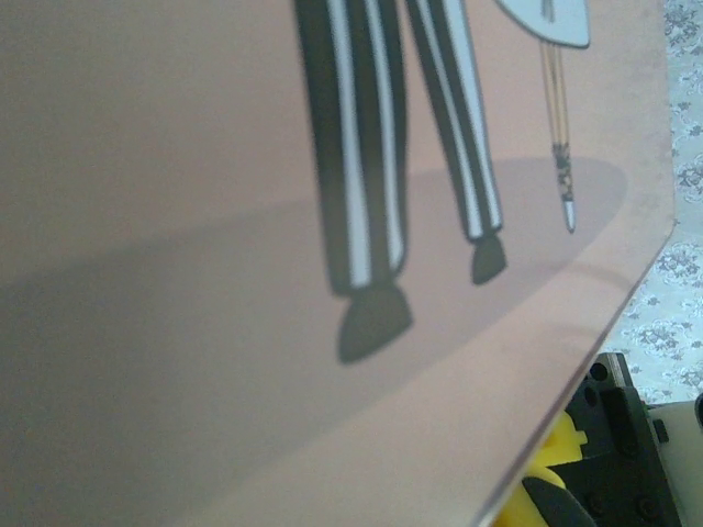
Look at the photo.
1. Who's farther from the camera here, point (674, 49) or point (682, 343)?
point (682, 343)
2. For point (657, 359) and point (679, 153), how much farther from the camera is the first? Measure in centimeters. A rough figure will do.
10
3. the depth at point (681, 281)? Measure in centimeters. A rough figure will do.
59
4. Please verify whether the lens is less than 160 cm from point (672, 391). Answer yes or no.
Yes.
